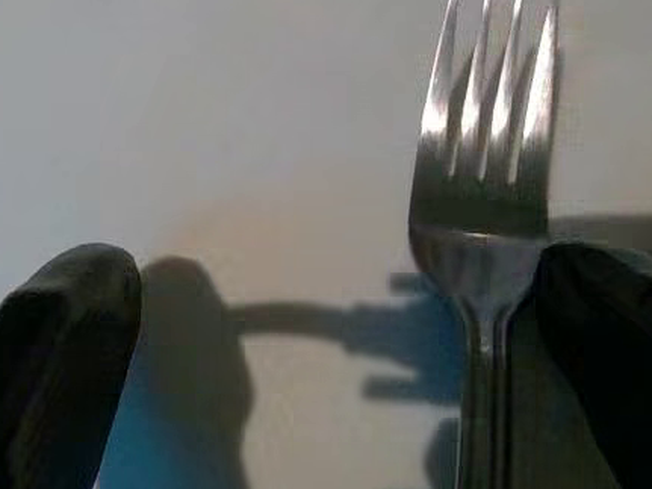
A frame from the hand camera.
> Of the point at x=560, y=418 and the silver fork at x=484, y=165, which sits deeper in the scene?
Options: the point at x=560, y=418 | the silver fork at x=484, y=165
the silver fork at x=484, y=165
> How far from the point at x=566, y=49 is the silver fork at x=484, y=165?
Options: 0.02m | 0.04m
0.04m
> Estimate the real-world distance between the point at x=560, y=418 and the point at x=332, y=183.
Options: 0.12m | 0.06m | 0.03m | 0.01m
0.06m
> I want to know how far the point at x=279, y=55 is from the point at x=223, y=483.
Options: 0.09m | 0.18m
0.09m
